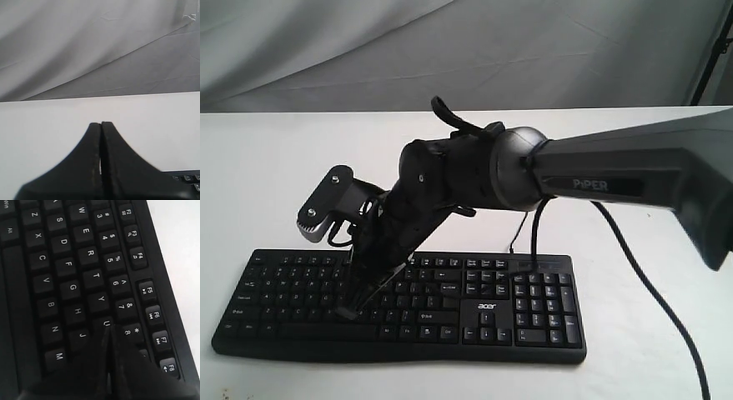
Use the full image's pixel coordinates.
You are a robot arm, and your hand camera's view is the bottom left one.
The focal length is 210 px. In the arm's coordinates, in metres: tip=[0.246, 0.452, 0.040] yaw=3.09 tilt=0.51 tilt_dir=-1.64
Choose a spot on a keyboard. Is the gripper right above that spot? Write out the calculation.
Keyboard: pixel (69, 263)
Going straight down, the gripper lands at: (107, 346)
Offset right in the picture: about -0.030 m
Offset up in the picture: about 0.062 m
Picture right, in the arm's axes = (cos(yaw), sin(yaw)) = (cos(3.09), sin(3.09)) = (-0.999, 0.052)
Picture up, in the arm's axes = (-sin(yaw), cos(yaw)) = (-0.052, -0.999)
Move = offset right * picture right + offset up * picture up = -0.030 * (-0.999, 0.052) + 0.062 * (-0.052, -0.999) = (0.027, -0.063) m
Goal = tip + move = (0.246, 0.452) + (0.027, -0.063) = (0.273, 0.389) m
Distance to move = sqrt(0.027^2 + (-0.063)^2) = 0.069 m
Lined up (within 0.02 m)? 0.069 >= 0.02, so no
